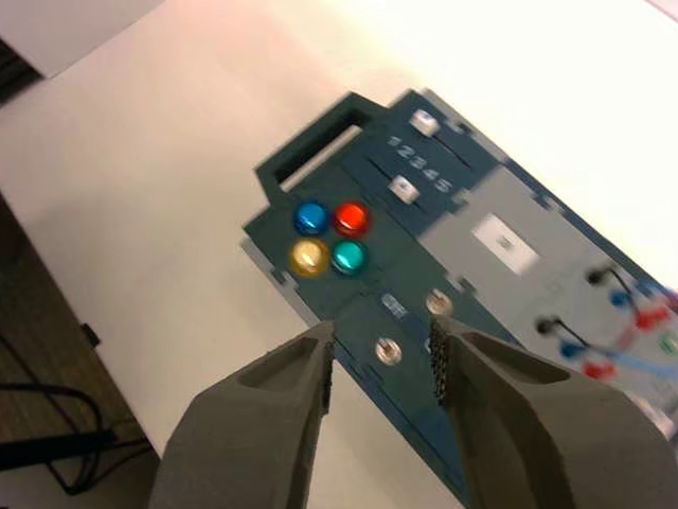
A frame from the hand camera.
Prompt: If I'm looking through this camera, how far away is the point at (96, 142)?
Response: The camera is separated from the point at (96, 142) by 541 mm.

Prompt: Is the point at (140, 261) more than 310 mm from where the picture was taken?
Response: yes

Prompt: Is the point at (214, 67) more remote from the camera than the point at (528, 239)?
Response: yes

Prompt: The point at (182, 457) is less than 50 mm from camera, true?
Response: no

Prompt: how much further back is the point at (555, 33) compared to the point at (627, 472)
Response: Compared with the point at (627, 472), the point at (555, 33) is farther from the lens by 434 mm.

